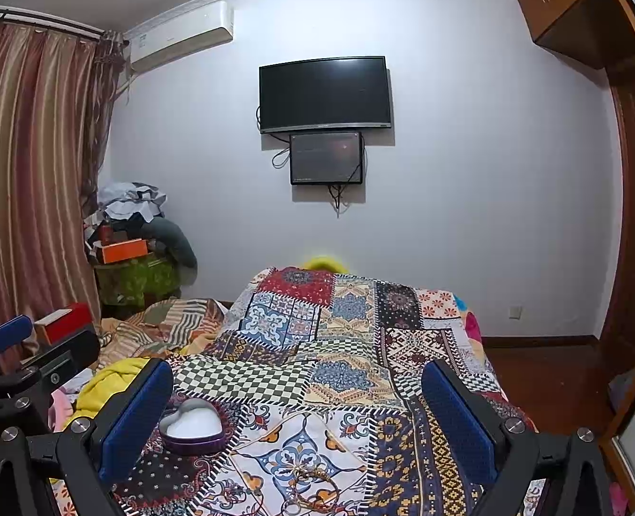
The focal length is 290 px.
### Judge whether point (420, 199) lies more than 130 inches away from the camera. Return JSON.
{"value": false}

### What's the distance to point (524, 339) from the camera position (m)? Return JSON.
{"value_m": 1.544}

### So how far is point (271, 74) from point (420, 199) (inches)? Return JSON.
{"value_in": 43.5}

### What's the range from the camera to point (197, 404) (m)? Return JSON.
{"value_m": 0.388}

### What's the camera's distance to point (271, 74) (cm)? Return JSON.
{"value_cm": 146.7}

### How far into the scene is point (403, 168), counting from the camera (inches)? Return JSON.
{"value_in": 59.5}

